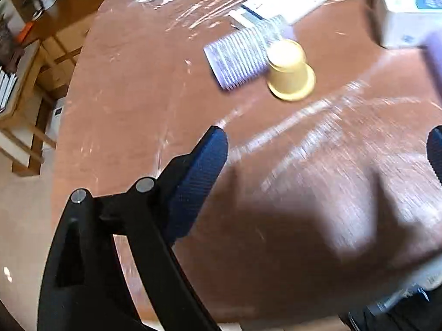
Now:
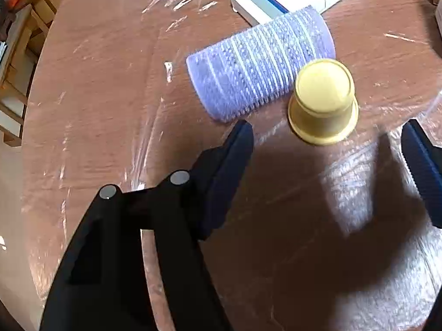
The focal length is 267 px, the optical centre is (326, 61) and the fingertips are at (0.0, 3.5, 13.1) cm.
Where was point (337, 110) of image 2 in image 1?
[296, 67]
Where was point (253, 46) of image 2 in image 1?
[244, 38]
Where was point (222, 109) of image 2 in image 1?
[227, 79]
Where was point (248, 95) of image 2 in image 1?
[243, 69]
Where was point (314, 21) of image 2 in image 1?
[282, 22]
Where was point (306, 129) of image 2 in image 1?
[278, 88]
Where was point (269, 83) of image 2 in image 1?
[255, 61]
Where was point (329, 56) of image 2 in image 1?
[291, 42]
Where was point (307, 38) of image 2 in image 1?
[277, 32]
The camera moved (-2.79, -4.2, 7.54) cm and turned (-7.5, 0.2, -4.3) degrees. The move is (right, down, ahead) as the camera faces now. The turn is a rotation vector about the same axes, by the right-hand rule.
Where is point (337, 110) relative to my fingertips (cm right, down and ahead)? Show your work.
Same point in image 1: (296, 67)
Lens distortion: small
Corrected for the turn = (296, 67) rotated by (7.5, -0.2, 4.3) degrees = (296, 30)
Disparity in y = 30 - 110 = -80 px
Pixels from centre = 30 - 61 = -31 px
Depth = (focal length * move down - pixels from centre * move ahead) / disparity = (267 * (-4.2) - (-31) * 7.54) / (-80) = (-1121.4 - (-233.74)) / (-80) = -887.66 / (-80) = 11.1 cm
Right of the camera = (x - centre x) * depth / focal length = (337 - 326) * 11.1 / 267 = 0.5 cm
Down from the camera = (y - centre y) * depth / focal length = (110 - 61) * 11.1 / 267 = 2.0 cm
From the fingertips = (right, down, depth) - fingertips = (0.5, 2.0, 11.1) - (0.0, 3.5, 13.1) = (0.5, -1.5, -2.0) cm
Would closing now pinch that exact spot? no
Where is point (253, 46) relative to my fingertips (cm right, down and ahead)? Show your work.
Same point in image 1: (244, 38)
Lens distortion: small
Corrected for the turn = (244, 38) rotated by (7.5, -0.2, 4.3) degrees = (245, -4)
Disparity in y = -4 - 46 = -50 px
Pixels from centre = -4 - 61 = -65 px
Depth = (focal length * move down - pixels from centre * move ahead) / disparity = (267 * (-4.2) - (-65) * 7.54) / (-50) = (-1121.4 - (-490.1)) / (-50) = -631.3 / (-50) = 12.6 cm
Right of the camera = (x - centre x) * depth / focal length = (253 - 326) * 12.6 / 267 = -3.4 cm
Down from the camera = (y - centre y) * depth / focal length = (46 - 61) * 12.6 / 267 = -0.7 cm
From the fingertips = (right, down, depth) - fingertips = (-3.4, -0.7, 12.6) - (0.0, 3.5, 13.1) = (-3.4, -4.2, -0.5) cm
Would closing now pinch that exact spot? no
